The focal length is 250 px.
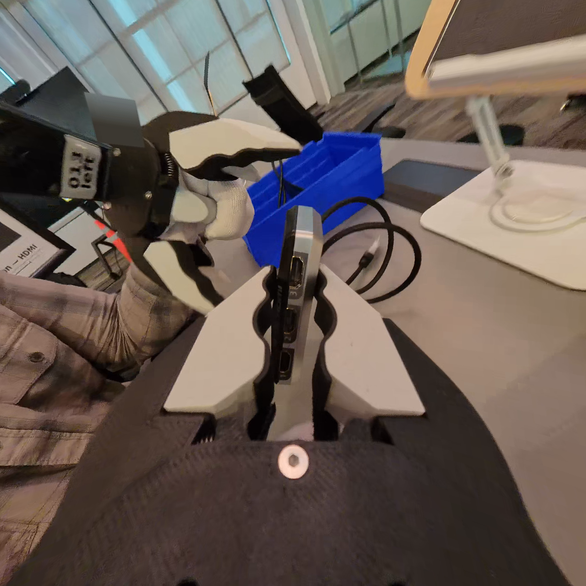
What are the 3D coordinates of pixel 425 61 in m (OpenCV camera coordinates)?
(0.156, -0.272, 0.289)

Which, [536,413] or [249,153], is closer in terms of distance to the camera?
[249,153]

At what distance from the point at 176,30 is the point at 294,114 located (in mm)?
4303

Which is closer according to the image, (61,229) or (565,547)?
(565,547)

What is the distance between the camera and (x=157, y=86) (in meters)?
3.863

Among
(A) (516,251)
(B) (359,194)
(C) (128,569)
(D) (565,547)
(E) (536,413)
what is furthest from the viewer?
(B) (359,194)

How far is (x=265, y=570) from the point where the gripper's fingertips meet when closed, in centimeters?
12.9

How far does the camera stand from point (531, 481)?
17.1 centimetres

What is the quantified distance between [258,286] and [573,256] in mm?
329

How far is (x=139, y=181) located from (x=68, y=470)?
322 millimetres

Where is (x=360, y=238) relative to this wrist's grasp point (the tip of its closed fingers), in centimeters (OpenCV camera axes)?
(11.8, -8.1, 27.6)

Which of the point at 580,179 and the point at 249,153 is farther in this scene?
the point at 580,179

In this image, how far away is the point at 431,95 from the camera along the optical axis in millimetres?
283

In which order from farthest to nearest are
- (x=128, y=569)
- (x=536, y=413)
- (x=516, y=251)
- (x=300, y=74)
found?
(x=300, y=74)
(x=516, y=251)
(x=536, y=413)
(x=128, y=569)

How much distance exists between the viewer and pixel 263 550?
0.129ft

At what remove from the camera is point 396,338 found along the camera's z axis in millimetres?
85

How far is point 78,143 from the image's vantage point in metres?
0.160

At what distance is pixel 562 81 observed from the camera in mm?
182

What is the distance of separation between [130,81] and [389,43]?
167.02 inches

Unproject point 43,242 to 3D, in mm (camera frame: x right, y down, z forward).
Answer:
(-622, -125, 613)

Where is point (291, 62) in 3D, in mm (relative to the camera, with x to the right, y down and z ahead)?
(-29, -4054, 4317)

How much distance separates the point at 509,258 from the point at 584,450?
18.8 cm

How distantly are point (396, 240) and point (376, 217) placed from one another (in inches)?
3.21

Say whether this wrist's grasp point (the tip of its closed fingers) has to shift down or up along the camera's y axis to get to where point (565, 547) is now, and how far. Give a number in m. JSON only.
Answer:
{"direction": "down", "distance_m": 0.169}

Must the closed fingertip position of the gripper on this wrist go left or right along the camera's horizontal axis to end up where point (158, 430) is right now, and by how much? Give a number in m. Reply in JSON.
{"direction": "left", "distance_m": 0.032}

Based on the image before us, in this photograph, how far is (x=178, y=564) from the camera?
3.8cm

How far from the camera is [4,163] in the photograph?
0.125 metres
